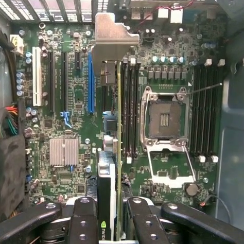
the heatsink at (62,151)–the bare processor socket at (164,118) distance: 167 millimetres
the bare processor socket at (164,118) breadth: 49 millimetres
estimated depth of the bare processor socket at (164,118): 318 millimetres
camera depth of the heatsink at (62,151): 317 millimetres
